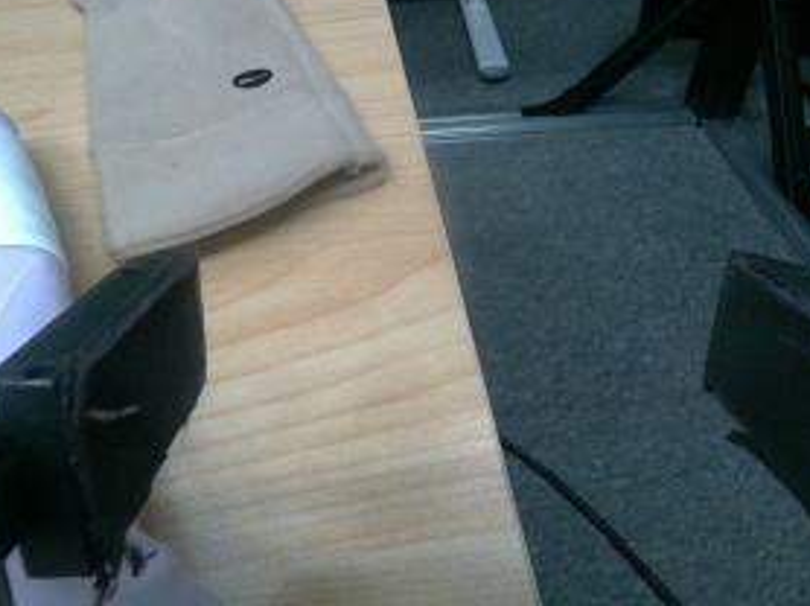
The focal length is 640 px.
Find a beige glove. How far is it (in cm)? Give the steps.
Pixel: (222, 117)
Endpoints: (92, 116), (313, 51)
Apparent span = √((313 − 92)² + (116 − 51)²) = 230 px
True span ≈ 8.4 cm
Depth = focal length × true span / apparent span = 640 × 8.4 / 230 = 23.4 cm
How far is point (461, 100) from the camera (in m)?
1.433
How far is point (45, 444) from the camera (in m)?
0.062
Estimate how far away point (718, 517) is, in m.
0.744
